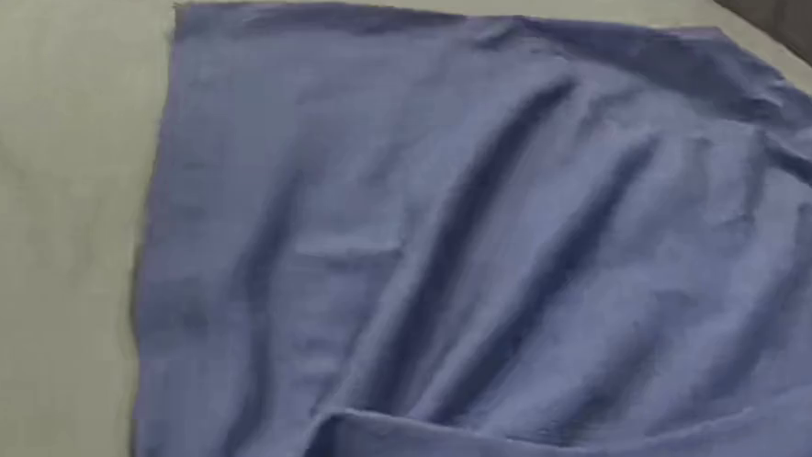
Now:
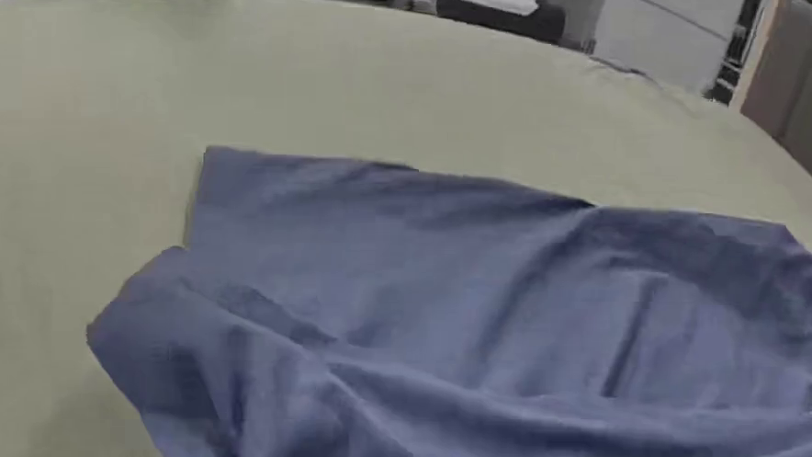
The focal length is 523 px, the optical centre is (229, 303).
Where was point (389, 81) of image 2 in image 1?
out of view
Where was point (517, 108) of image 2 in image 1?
out of view
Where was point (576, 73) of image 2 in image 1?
out of view
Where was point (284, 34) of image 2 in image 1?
out of view
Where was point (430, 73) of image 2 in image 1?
out of view
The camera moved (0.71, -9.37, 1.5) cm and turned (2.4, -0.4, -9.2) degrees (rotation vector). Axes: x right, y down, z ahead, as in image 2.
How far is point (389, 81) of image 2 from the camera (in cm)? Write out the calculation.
Same point in image 1: out of view, so can't triangulate
Estimated depth: about 53.6 cm
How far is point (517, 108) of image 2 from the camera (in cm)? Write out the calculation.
Same point in image 1: out of view, so can't triangulate
Estimated depth: about 52.6 cm
